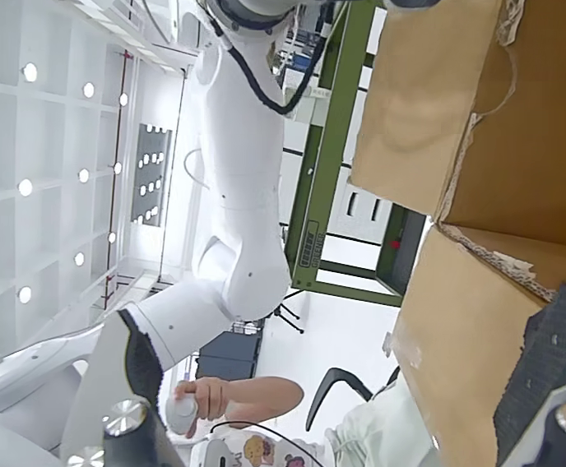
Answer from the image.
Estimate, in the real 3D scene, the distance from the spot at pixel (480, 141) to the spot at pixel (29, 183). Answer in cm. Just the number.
646.3

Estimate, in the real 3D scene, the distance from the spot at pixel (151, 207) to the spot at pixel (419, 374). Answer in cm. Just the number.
742.9

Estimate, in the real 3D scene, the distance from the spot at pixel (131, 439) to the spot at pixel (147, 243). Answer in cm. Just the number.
763.0

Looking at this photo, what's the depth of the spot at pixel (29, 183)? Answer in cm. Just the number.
572.2

